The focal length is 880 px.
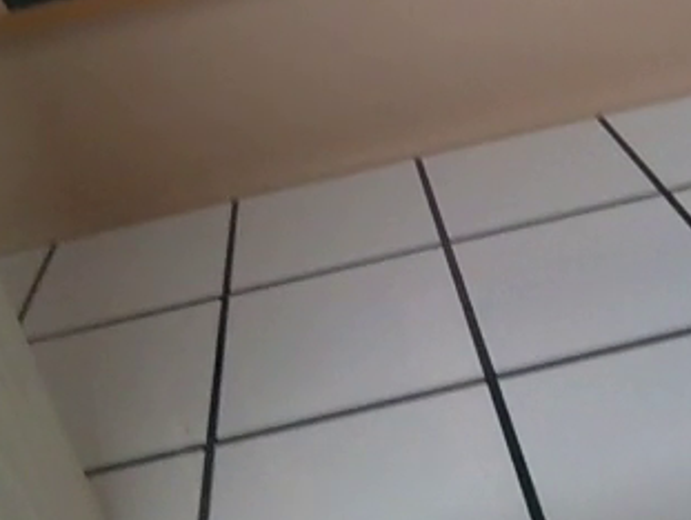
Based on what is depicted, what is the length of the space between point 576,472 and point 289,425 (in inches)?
3.99

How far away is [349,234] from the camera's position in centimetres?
41.4

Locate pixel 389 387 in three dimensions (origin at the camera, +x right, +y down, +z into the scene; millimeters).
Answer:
(16, 45, 308)

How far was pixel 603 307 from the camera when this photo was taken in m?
0.319

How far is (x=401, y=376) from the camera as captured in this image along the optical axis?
0.312 metres

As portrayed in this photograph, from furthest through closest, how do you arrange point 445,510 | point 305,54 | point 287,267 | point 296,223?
point 305,54 → point 296,223 → point 287,267 → point 445,510

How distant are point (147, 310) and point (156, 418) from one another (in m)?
0.082

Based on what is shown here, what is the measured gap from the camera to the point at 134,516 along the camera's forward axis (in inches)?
11.12

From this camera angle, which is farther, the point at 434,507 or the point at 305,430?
the point at 305,430

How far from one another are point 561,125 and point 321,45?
0.145 meters

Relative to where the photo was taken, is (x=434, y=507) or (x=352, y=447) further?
(x=352, y=447)

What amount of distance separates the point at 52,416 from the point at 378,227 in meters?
0.184

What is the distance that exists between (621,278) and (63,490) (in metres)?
0.211

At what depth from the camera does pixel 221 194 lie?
0.520 meters

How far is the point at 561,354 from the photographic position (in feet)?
0.989

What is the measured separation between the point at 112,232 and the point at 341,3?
0.172m

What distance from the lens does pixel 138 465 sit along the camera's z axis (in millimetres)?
304

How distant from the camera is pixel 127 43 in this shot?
1.575ft

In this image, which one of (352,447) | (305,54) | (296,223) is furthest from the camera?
(305,54)

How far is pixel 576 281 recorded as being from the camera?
0.337m

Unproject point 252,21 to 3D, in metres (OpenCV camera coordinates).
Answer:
(-0.048, -0.126, 0.477)

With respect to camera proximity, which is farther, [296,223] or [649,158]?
[296,223]

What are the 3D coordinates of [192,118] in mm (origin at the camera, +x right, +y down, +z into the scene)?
(-84, -77, 500)
